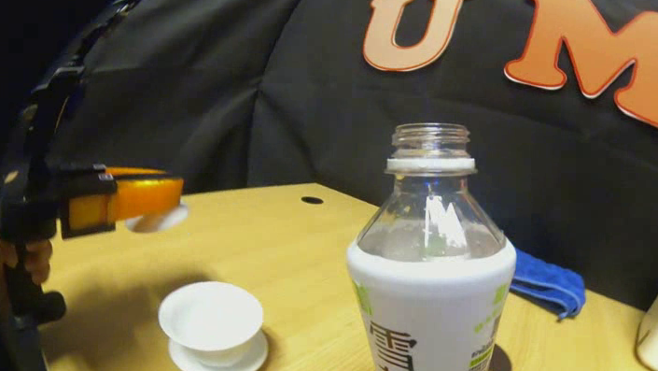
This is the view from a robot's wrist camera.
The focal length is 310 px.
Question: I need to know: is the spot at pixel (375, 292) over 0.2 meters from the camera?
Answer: No.

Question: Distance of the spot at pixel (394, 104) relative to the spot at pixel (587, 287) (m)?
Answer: 0.596 meters.

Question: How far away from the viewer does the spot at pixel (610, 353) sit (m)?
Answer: 0.197 meters.

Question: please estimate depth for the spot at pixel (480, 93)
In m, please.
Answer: 0.506 meters.

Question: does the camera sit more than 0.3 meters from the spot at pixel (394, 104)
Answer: Yes.

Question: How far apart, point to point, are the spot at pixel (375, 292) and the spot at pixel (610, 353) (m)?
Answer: 0.408 meters.

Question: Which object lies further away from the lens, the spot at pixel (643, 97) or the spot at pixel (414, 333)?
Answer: The spot at pixel (643, 97).

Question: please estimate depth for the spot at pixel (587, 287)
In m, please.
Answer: 0.369 meters.

